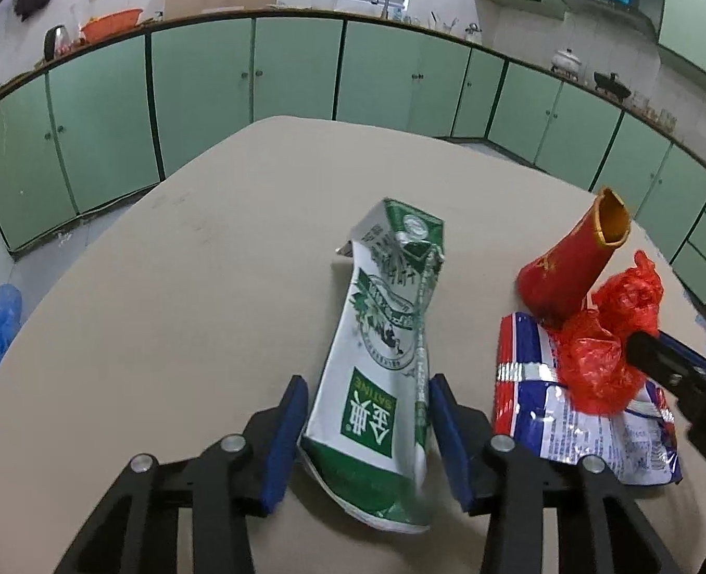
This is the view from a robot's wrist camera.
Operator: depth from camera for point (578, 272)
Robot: About 0.138 meters.
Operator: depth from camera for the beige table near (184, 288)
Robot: About 0.162 meters.
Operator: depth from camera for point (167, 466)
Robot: About 0.067 meters.
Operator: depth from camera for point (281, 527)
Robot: About 0.086 meters.
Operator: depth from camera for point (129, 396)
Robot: About 0.113 meters.
